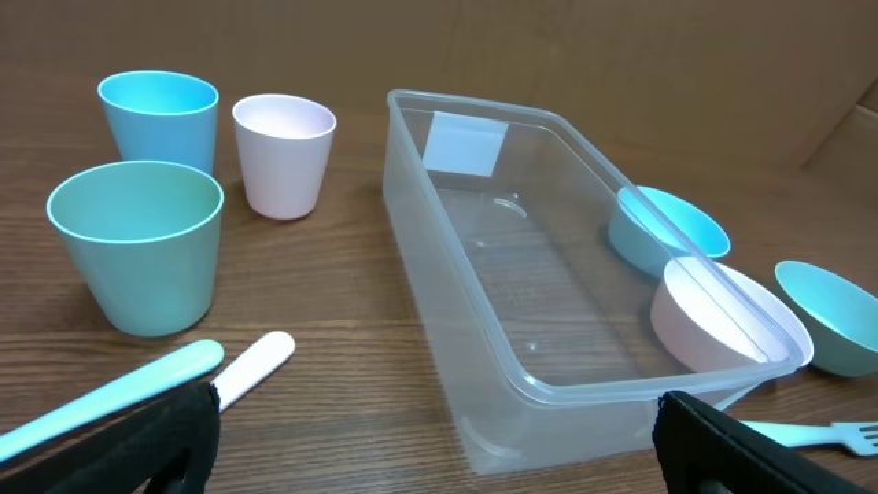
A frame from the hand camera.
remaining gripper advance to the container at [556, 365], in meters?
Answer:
~0.185 m
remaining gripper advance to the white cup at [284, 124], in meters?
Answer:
~0.311 m
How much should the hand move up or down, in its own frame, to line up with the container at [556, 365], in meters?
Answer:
Down by 0.149 m
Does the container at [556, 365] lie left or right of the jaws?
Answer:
Right
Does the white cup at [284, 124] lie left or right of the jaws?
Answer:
Left
